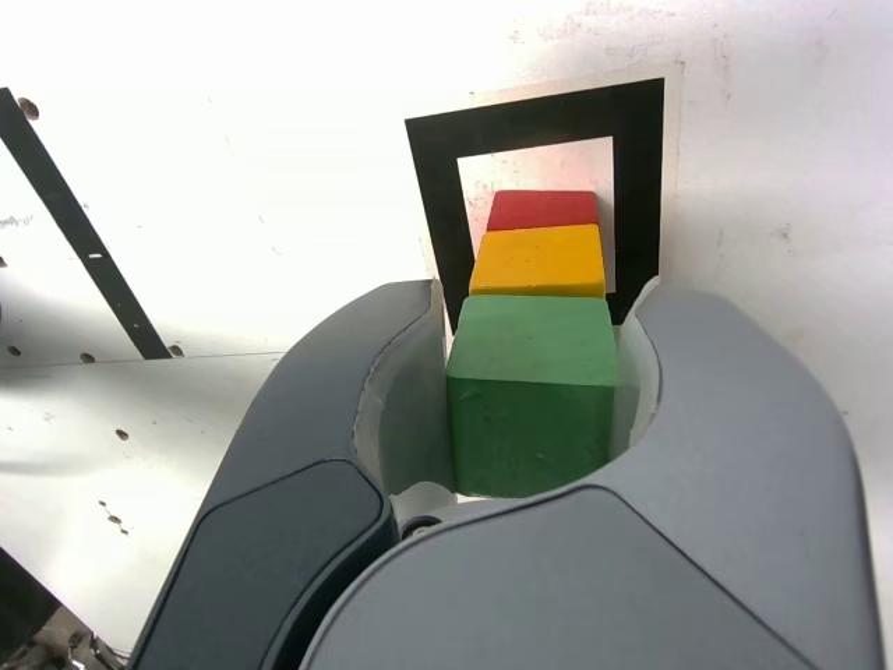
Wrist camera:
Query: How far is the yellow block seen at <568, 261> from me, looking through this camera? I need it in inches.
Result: 6.6 inches
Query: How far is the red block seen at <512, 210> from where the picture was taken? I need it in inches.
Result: 8.3 inches
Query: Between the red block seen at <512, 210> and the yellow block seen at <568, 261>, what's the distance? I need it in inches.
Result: 2.0 inches
